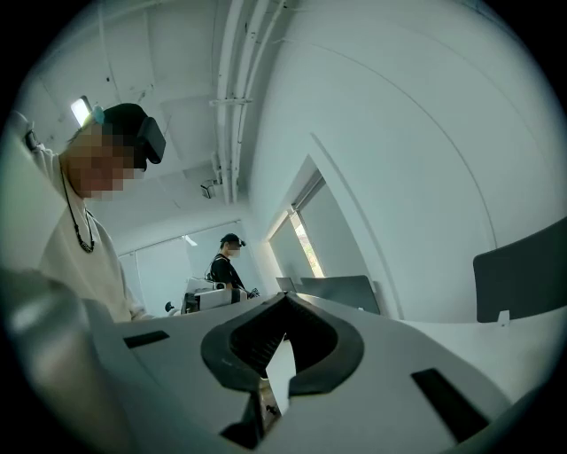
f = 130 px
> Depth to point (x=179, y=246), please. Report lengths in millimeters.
2043
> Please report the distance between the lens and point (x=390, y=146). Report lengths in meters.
0.407
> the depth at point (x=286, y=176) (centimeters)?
114.1
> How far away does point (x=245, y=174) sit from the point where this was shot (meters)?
2.492
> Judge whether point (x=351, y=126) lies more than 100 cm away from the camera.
No
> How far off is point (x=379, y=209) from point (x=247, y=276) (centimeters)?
231.6
